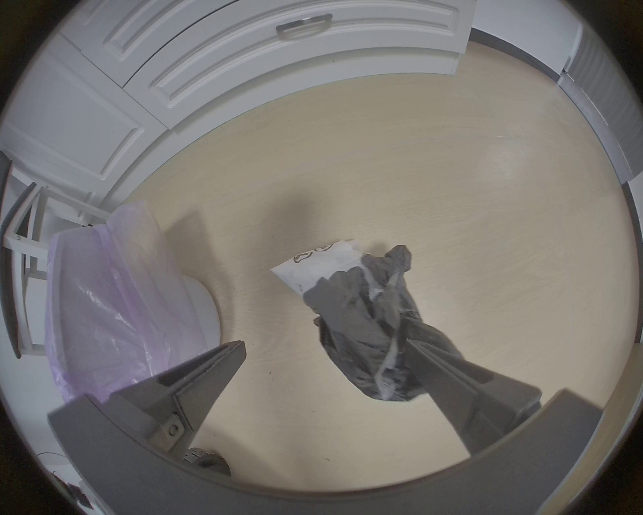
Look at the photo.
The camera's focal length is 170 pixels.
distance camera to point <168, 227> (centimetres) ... 32.9
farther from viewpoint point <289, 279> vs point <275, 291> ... point <275, 291>
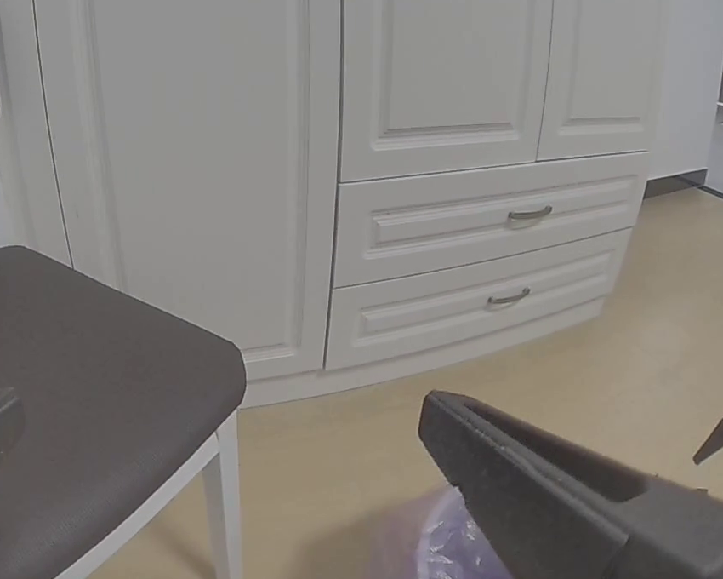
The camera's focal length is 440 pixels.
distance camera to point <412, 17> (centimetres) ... 55.9
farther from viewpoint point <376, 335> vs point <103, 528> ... point <376, 335>
